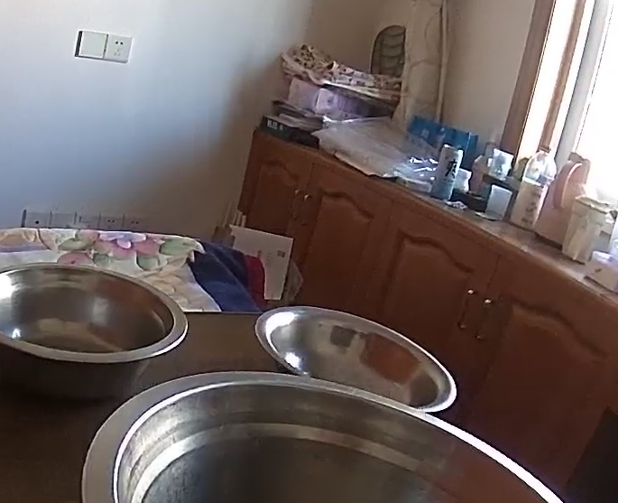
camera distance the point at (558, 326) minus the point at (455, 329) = -23 cm
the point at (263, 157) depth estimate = 232 cm
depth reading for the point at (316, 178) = 205 cm
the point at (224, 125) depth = 230 cm
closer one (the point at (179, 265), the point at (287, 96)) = the point at (179, 265)
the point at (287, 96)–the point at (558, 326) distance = 140 cm
